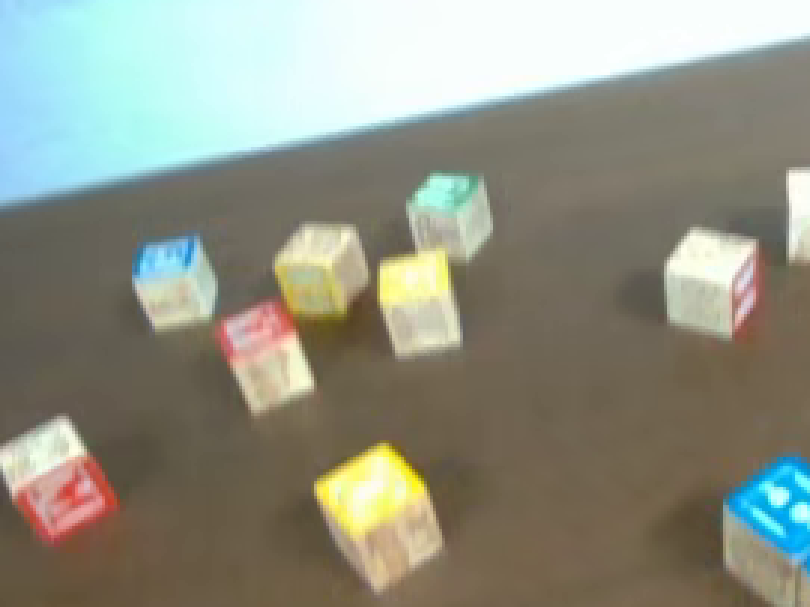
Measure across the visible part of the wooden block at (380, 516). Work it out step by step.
Actual size ≈ 4.3 cm
Endpoints: (347, 464), (414, 568)
Size in pixels = √((414 - 347)² + (568 - 464)²) = 124 px
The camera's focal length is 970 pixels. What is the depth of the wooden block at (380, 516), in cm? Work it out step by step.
Distance from the camera = focal length · actual size / size in pixels = 970 · 4.3 / 124 = 33.6 cm
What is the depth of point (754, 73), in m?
0.59
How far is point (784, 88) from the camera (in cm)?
57.0
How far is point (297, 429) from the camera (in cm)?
40.7
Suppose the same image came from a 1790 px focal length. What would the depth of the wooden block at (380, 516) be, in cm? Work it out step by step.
Distance from the camera = focal length · actual size / size in pixels = 1790 · 4.3 / 124 = 62.1 cm
